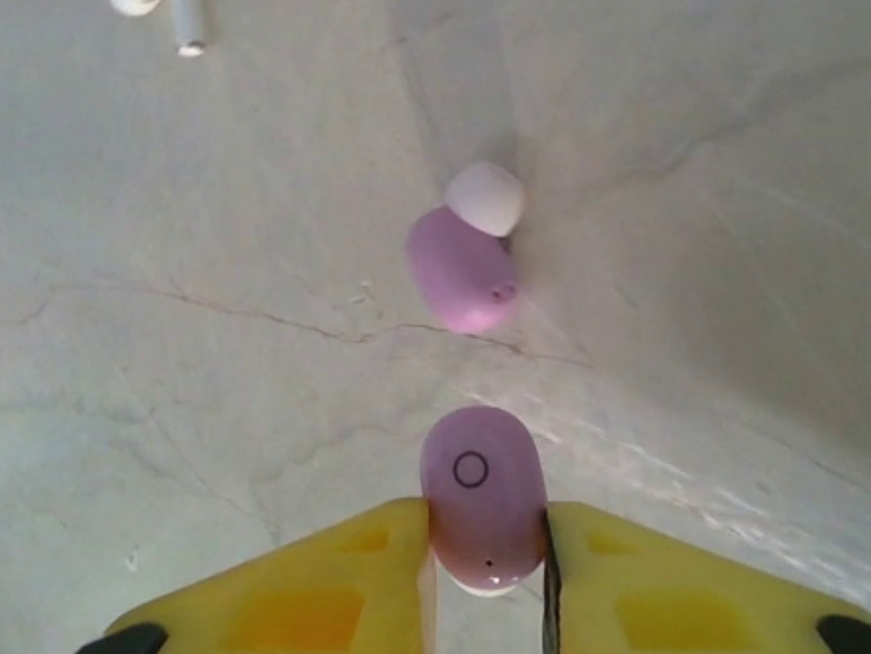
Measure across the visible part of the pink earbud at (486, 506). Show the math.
True span ≈ 2.2 cm
Endpoints: (470, 405), (500, 595)
Apparent span = √((500 - 470)² + (595 - 405)²) = 192 px
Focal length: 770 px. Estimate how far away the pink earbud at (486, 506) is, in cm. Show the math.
Distance from the camera = focal length × true span / apparent span = 770 × 2.2 / 192 = 8.8 cm
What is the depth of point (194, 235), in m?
0.18
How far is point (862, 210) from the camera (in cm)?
9.9
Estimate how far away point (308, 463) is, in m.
0.17
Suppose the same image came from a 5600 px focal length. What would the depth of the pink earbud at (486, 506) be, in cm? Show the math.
Distance from the camera = focal length × true span / apparent span = 5600 × 2.2 / 192 = 64.2 cm
